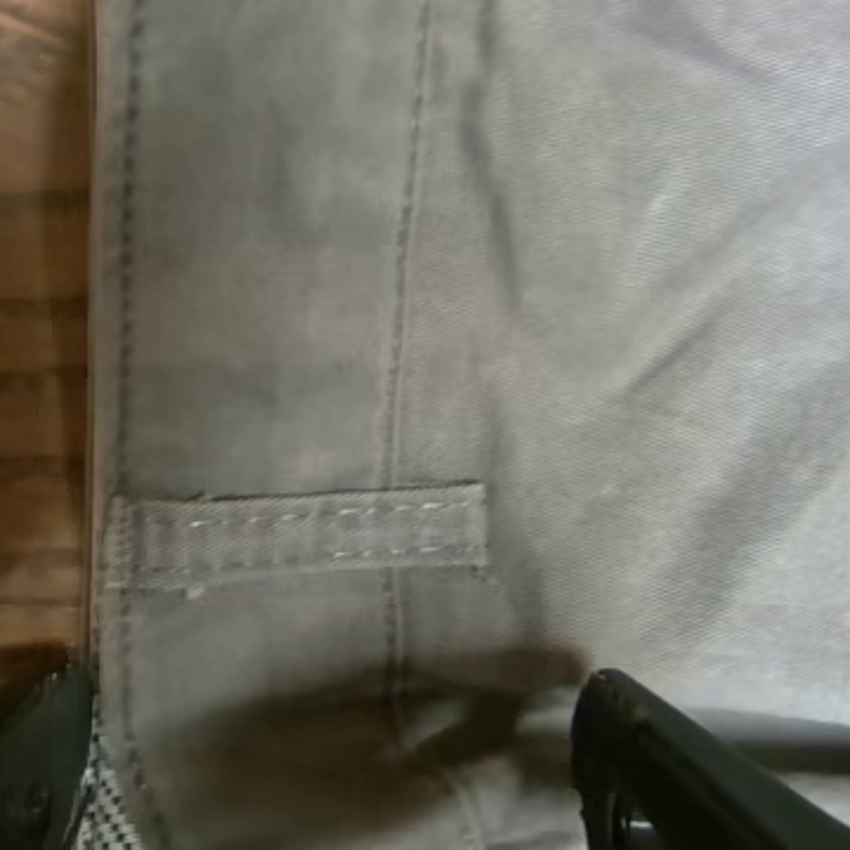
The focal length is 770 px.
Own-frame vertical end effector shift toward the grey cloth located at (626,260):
up
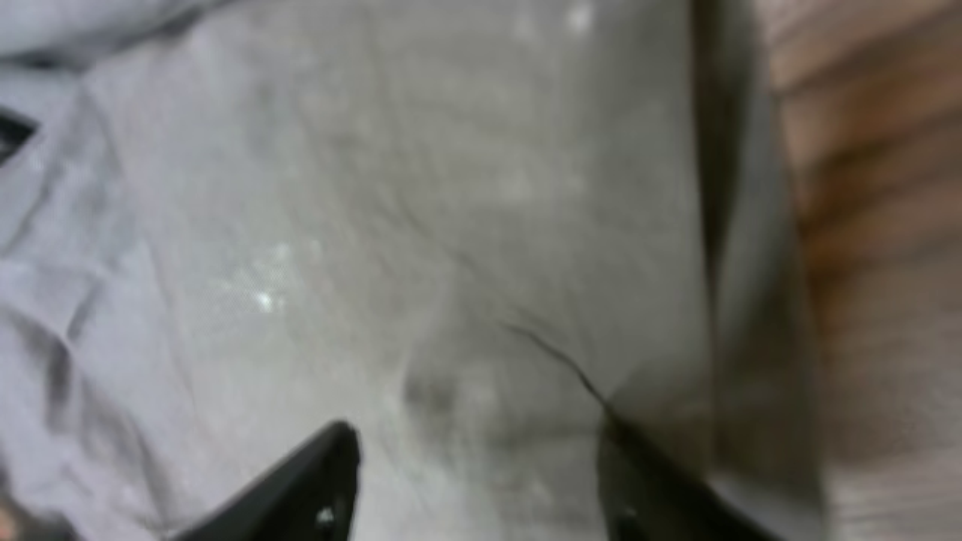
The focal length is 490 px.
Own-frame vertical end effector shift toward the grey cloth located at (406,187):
up
